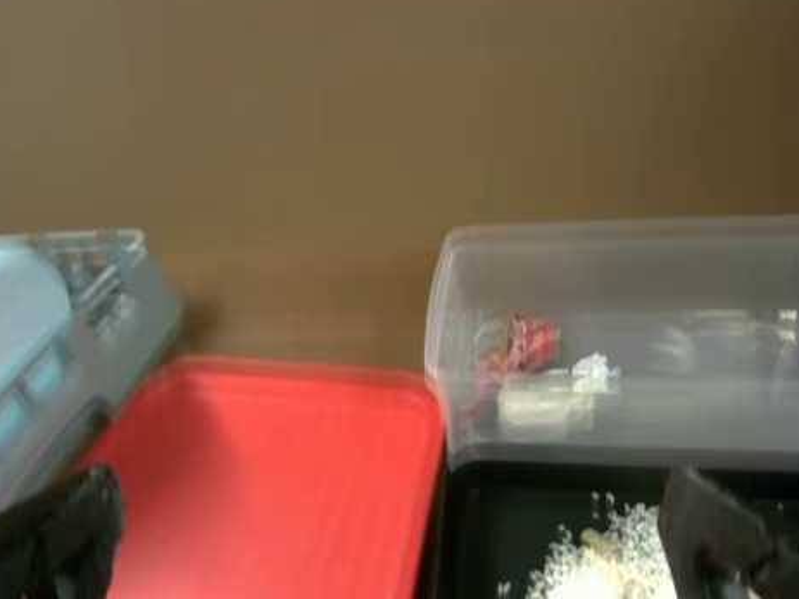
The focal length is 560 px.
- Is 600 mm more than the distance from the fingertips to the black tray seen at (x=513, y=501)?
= yes
